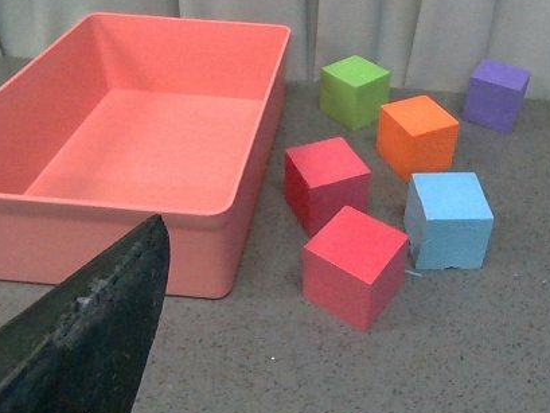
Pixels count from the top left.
<question>How much does the wrist need to advance for the fingertips to be even with the blue block at (449, 218) in m?</question>
<answer>0.263 meters.</answer>
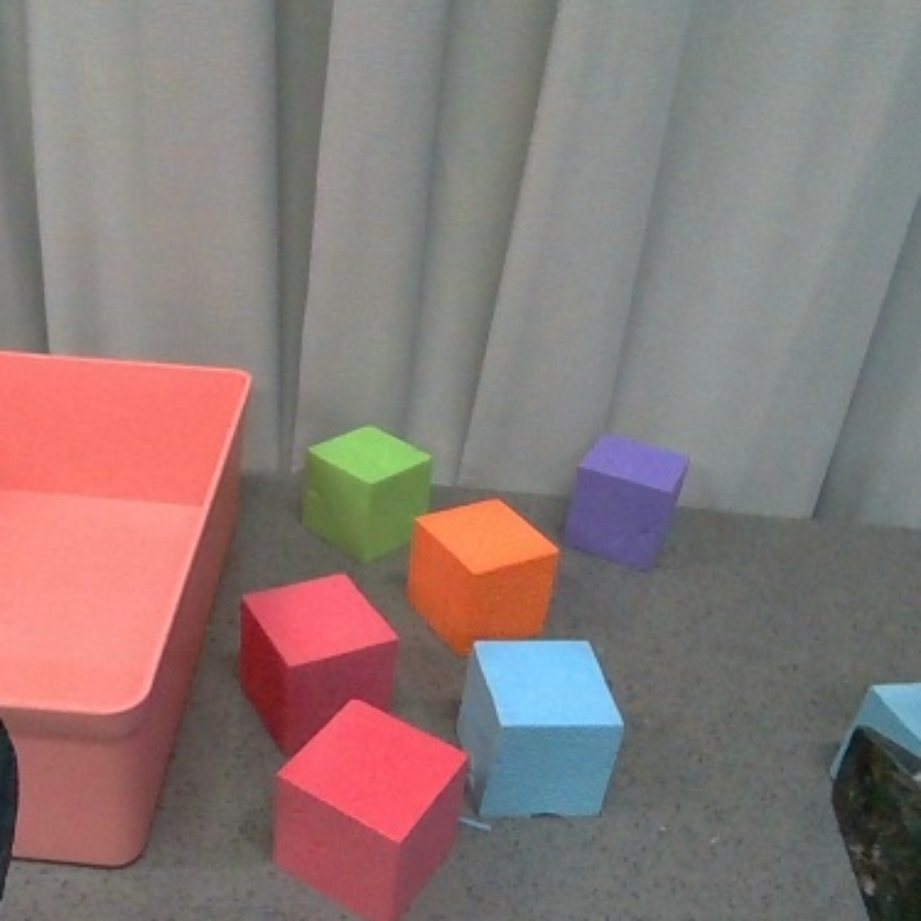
<question>How much does the wrist need to advance for the fingertips to be even with the blue block at (539, 713) in m?</question>
<answer>0.269 meters.</answer>
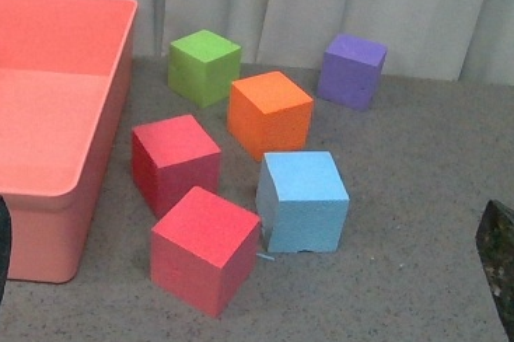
<question>How much does the wrist need to advance for the fingertips to be even with the blue block at (303, 199) in m?</question>
<answer>0.263 meters.</answer>
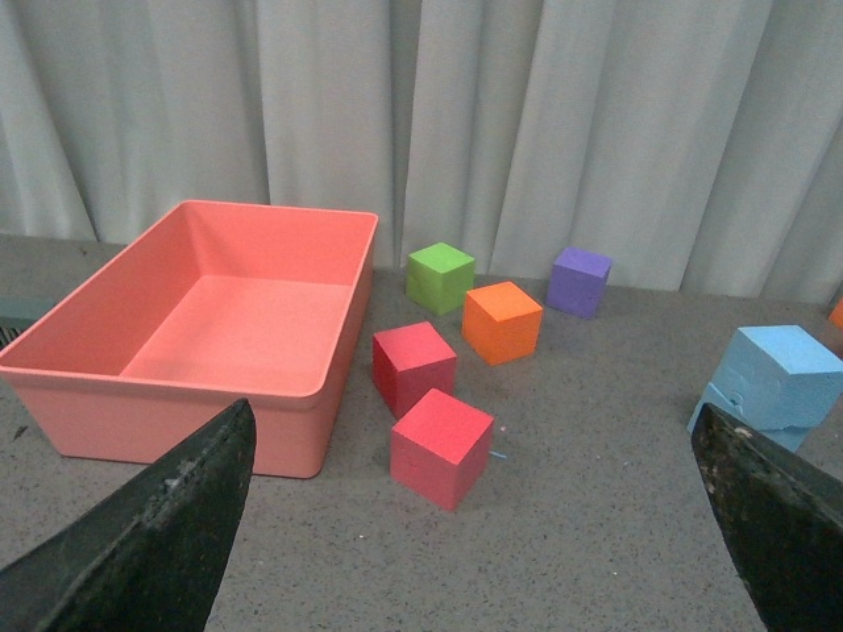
<question>How much does the wrist need to advance for the fingertips to be even with the blue block at (777, 375) in m?</question>
<answer>0.241 meters.</answer>
